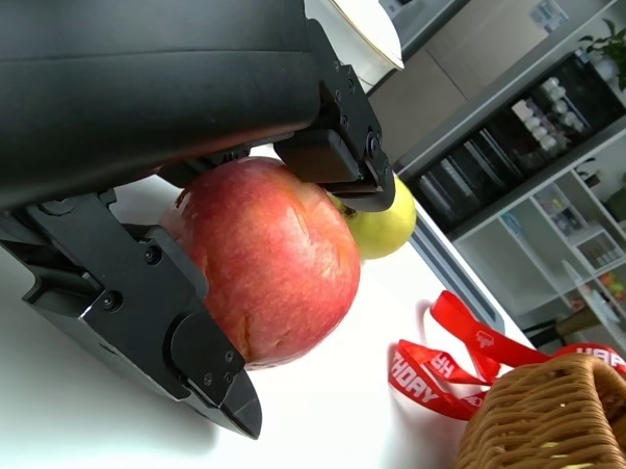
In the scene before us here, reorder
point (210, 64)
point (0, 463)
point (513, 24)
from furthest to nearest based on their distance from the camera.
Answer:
point (513, 24)
point (0, 463)
point (210, 64)

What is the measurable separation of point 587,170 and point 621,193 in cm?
31.5

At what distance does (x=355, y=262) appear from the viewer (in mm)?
149

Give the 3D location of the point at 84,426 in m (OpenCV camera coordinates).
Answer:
(-0.065, 0.055, 0.117)

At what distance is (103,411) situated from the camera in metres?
0.12

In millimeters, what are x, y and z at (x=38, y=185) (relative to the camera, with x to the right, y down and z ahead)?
(-41, -7, 62)

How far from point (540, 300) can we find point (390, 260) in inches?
137.17

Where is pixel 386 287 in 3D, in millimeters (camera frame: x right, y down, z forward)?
(56, 40, 313)

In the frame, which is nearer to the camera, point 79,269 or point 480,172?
point 79,269

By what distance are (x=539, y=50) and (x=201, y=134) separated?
3.60 metres

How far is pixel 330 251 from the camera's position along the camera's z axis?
138mm

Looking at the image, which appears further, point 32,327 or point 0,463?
point 32,327

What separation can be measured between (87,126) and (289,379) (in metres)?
0.15

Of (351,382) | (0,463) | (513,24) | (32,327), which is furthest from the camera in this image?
(513,24)

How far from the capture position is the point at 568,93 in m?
3.01

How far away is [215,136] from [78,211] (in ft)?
0.10

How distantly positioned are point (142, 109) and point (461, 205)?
3627 millimetres

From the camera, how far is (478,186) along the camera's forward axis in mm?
3367

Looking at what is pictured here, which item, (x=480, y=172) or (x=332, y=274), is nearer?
(x=332, y=274)

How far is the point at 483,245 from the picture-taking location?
3.31 m

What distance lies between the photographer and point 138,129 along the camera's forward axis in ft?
0.22

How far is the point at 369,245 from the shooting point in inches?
10.32

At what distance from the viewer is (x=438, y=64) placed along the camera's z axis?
3001 millimetres
